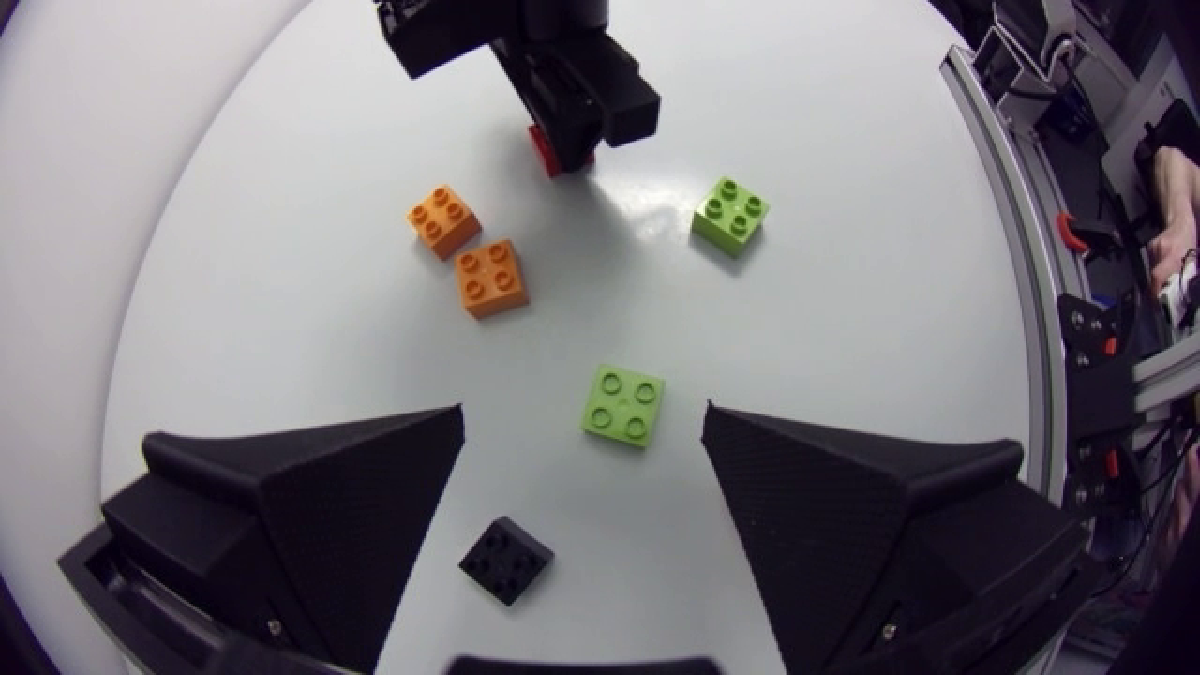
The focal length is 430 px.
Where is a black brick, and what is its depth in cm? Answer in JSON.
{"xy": [509, 561], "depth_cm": 16.5}
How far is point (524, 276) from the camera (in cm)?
23.3
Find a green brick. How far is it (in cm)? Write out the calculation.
Location: (623, 402)
Endpoints: (587, 395), (656, 415)
Size in the image = √((656 - 587)² + (415 - 395)²) = 72 px
True size ≈ 3.2 cm
Distance from the camera = focal length · true size / size in the image = 430 · 3.2 / 72 = 19.1 cm
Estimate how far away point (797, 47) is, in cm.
28.4
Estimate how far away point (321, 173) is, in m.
0.29
